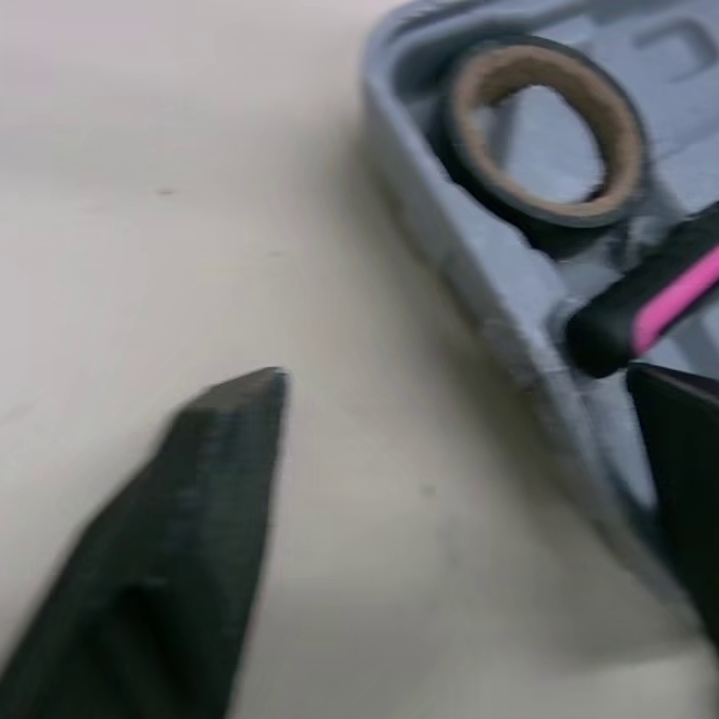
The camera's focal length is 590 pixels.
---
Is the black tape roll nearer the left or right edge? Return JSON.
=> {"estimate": "right"}
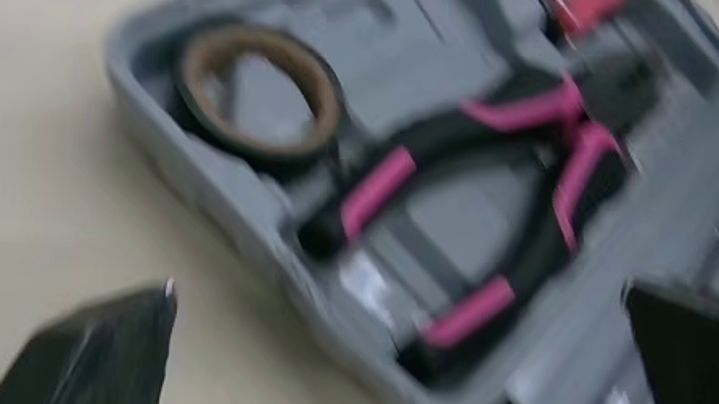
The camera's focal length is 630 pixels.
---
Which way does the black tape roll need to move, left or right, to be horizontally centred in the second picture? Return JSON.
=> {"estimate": "right"}
